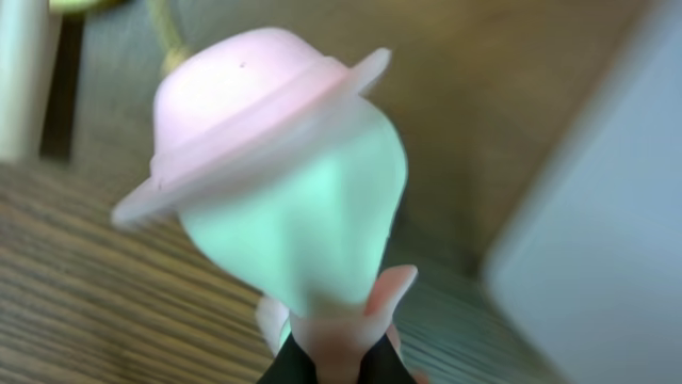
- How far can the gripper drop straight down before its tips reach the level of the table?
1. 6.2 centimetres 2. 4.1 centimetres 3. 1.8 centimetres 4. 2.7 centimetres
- 1.
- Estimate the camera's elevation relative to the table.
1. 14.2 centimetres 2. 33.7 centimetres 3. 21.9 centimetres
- 1.
